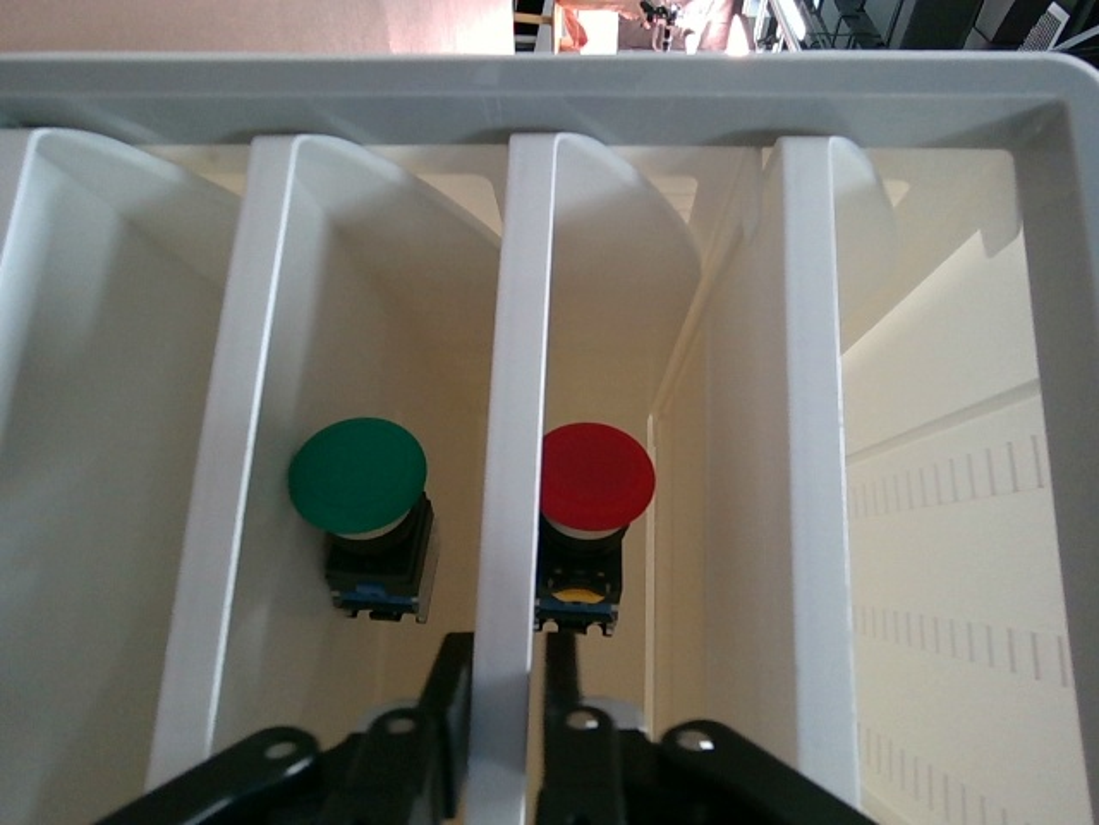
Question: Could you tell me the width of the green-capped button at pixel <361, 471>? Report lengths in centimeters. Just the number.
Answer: 3.7

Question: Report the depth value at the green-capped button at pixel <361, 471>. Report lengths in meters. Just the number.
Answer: 0.186

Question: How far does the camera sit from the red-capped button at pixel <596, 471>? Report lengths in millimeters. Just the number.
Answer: 190

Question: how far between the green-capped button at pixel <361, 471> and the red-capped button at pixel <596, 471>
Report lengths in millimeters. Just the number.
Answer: 66

